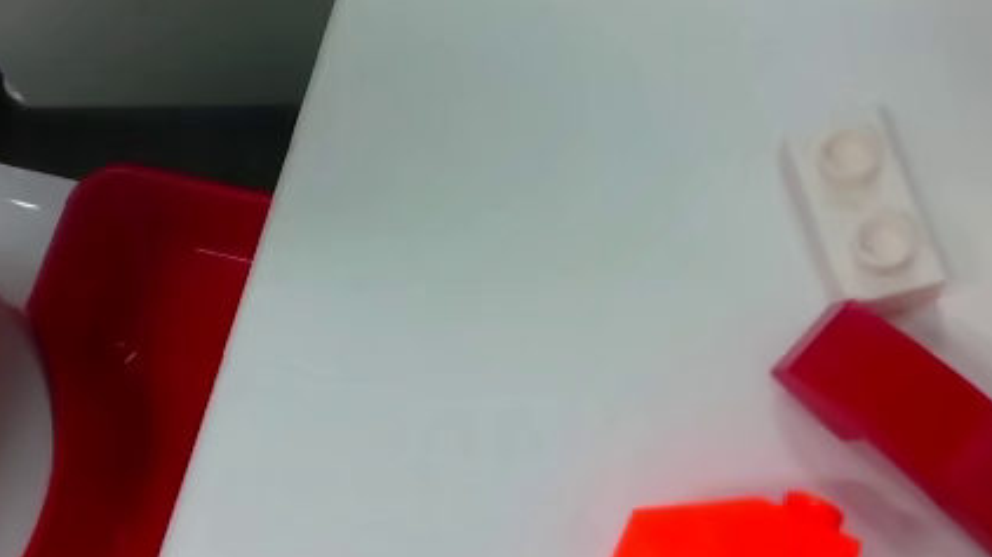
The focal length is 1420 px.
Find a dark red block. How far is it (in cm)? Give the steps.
Position in the image: (873, 384)
Opposite edges: (912, 480), (981, 394)
Size in the image = sqrt((981 - 912)^2 + (480 - 394)^2) = 110 px
Physical size ≈ 1.6 cm
Depth = focal length * physical size / size in the image = 1420 * 1.6 / 110 = 20.7 cm
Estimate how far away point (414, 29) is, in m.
0.258
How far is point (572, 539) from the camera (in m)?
0.221
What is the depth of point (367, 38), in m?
0.259
